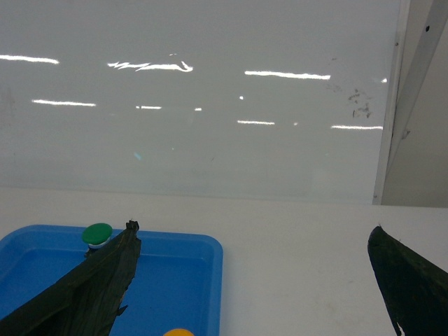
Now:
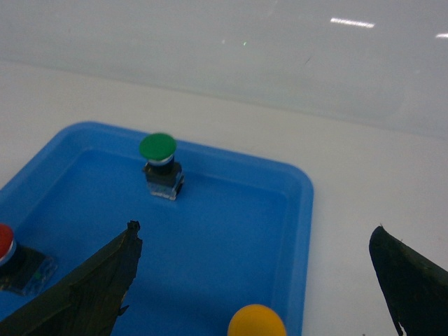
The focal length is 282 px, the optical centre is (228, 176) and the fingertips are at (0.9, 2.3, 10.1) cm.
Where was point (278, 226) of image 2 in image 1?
[200, 284]
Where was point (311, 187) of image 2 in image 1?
[221, 249]
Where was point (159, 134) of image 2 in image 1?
[97, 224]
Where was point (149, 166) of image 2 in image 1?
[90, 252]
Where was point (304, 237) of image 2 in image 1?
[216, 285]
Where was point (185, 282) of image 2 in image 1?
out of view
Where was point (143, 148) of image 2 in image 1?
[85, 235]
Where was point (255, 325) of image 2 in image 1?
out of view
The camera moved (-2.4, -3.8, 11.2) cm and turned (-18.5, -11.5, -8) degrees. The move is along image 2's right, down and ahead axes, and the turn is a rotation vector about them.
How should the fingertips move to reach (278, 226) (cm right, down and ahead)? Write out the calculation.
Same point in image 1: (200, 284)
Lens distortion: small
With the camera's turn undone = (200, 284) rotated by (18.5, 11.5, 8) degrees = (249, 187)
Parallax in y = 187 - 226 = -39 px
Pixels from centre = 187 - 176 = 11 px
Depth = (focal length · move down - pixels from centre · move ahead) / parallax = (282 · (-3.8) - 11 · 11.2) / (-39) = (-1071.6 - 123.2) / (-39) = -1194.8 / (-39) = 30.6 cm
Right of the camera = (x - centre x) · depth / focal length = (278 - 228) · 30.6 / 282 = 5.4 cm
Down from the camera = (y - centre y) · depth / focal length = (226 - 176) · 30.6 / 282 = 5.4 cm
Offset = (right, down, depth) - fingertips = (5.4, 5.4, 30.6) - (0.9, 2.3, 10.1) = (4.5, 3.1, 20.5) cm
Between the fingers? no
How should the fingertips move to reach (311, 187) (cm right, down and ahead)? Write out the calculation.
Same point in image 1: (221, 249)
Lens distortion: small
With the camera's turn undone = (221, 249) rotated by (18.5, 11.5, 8) degrees = (274, 159)
Parallax in x = 274 - 311 = -37 px
Pixels from centre = 274 - 228 = 46 px
Depth = (focal length · move right - pixels from centre · move ahead) / parallax = (282 · (-2.4) - 46 · 11.2) / (-37) = (-676.8 - 515.2) / (-37) = -1192 / (-37) = 32.2 cm
Right of the camera = (x - centre x) · depth / focal length = (311 - 228) · 32.2 / 282 = 9.5 cm
Down from the camera = (y - centre y) · depth / focal length = (187 - 176) · 32.2 / 282 = 1.3 cm
Offset = (right, down, depth) - fingertips = (9.5, 1.3, 32.2) - (0.9, 2.3, 10.1) = (8.6, -1.0, 22.1) cm
Between the fingers? no
